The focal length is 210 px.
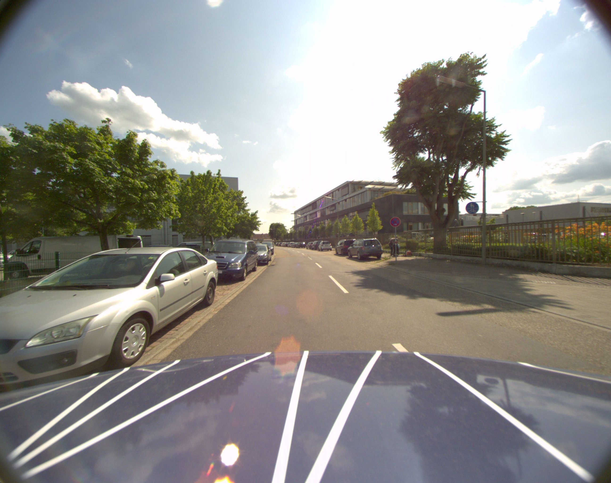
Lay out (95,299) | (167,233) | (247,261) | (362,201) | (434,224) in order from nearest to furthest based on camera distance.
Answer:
1. (95,299)
2. (247,261)
3. (434,224)
4. (167,233)
5. (362,201)

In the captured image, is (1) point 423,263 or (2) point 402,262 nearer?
(1) point 423,263

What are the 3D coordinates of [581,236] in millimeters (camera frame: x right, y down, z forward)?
(11174, -306, 8709)

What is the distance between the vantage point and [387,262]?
14736 millimetres

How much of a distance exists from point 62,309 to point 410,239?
18.7 meters

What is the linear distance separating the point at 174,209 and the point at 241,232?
78.6 ft

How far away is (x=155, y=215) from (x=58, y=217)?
408cm

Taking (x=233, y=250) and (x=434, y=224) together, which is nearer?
(x=233, y=250)

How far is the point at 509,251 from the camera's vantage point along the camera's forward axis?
10545mm

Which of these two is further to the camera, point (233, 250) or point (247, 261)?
point (233, 250)

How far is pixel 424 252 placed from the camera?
16.6 meters

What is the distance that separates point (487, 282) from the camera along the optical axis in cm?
781

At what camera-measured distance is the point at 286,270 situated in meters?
12.7

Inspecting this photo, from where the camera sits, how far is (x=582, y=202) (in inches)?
2193

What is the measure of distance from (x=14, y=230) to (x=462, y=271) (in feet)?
59.1

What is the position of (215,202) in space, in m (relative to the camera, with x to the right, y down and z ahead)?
(-8.35, -3.78, 19.73)

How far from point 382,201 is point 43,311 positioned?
43404 millimetres

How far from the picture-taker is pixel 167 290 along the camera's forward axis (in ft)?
11.1

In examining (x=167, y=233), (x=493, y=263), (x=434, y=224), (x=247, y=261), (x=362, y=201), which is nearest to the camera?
(x=247, y=261)

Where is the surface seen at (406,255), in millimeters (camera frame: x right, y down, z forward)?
(7623, 839, 16337)

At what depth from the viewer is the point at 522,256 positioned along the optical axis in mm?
9421

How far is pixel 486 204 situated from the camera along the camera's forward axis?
10.2 m

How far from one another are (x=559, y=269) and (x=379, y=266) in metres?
7.38
